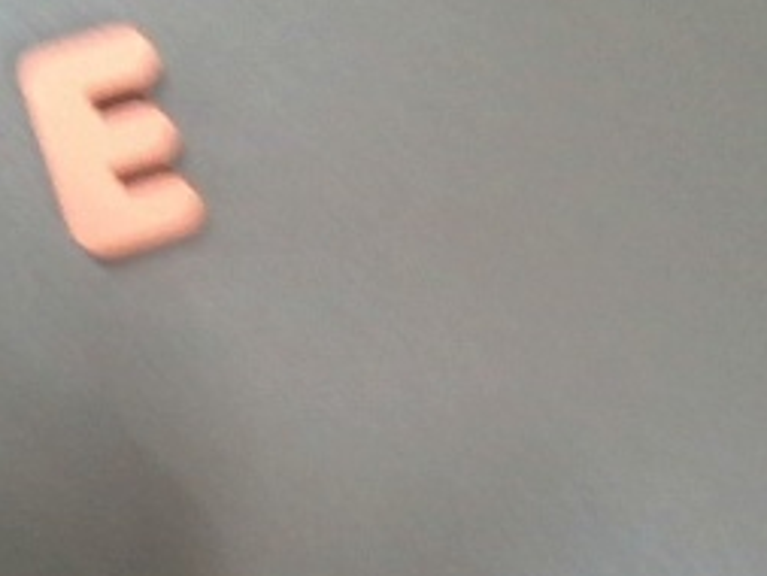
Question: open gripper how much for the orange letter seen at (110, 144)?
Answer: roughly 20 mm

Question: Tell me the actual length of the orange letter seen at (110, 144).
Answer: roughly 35 mm

